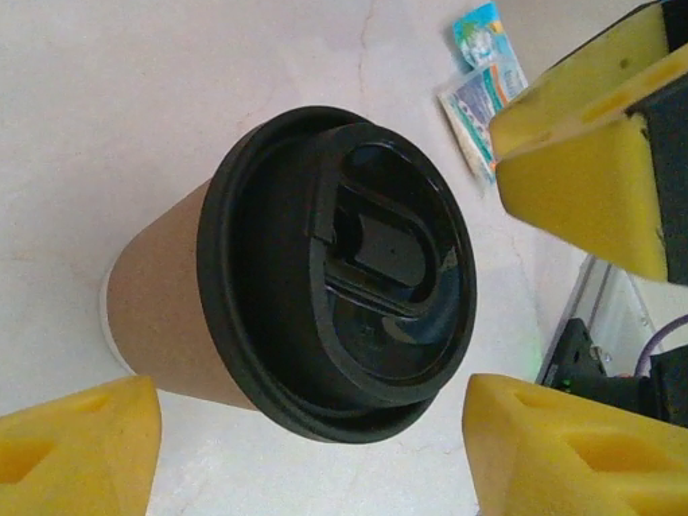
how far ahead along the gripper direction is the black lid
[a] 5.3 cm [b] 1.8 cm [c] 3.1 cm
[c] 3.1 cm

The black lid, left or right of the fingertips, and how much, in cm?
0.6 cm to the right

